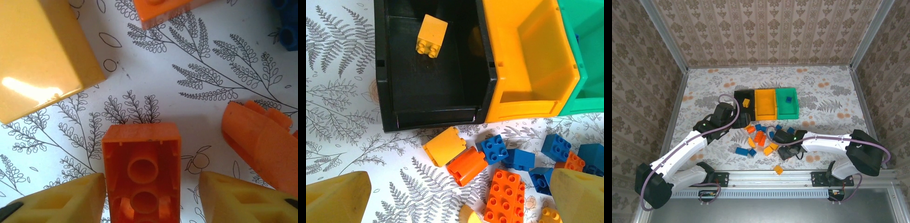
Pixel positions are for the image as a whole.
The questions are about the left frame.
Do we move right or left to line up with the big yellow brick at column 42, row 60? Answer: left
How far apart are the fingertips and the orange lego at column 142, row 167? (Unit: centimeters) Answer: 1.5
